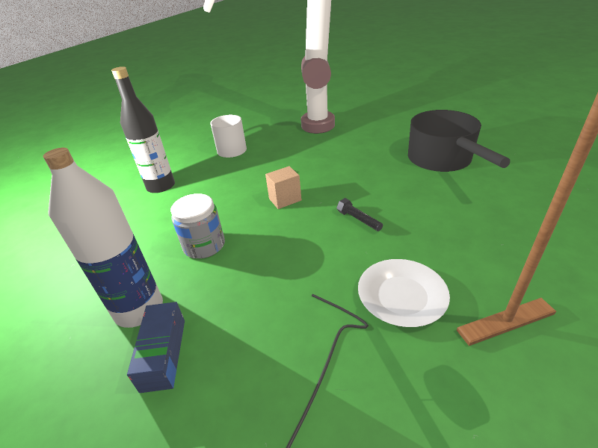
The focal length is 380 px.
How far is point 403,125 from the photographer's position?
118.3cm

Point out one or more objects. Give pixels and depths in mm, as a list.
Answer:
- bolt [357, 214]: 808 mm
- jar [197, 225]: 709 mm
- mug [229, 136]: 1059 mm

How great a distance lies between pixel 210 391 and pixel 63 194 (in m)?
0.34

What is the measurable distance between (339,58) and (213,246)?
1392 mm

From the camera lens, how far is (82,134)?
1.32 metres

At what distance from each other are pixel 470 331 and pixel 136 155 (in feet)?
2.66

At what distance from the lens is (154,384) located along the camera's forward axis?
0.54 meters

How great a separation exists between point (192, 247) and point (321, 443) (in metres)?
0.42

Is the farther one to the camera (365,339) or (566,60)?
(566,60)

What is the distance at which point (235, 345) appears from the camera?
1.971 feet

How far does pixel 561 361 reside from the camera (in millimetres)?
540

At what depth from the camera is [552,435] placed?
1.528 feet

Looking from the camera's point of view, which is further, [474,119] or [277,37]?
[277,37]

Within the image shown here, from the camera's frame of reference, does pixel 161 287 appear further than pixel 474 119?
No

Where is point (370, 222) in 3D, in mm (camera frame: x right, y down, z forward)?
(150, -4, 786)

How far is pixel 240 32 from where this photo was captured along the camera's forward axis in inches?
95.42

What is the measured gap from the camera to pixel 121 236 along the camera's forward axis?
21.84 inches

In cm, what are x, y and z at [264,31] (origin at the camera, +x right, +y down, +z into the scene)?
(-22.1, -122.5, 238.9)
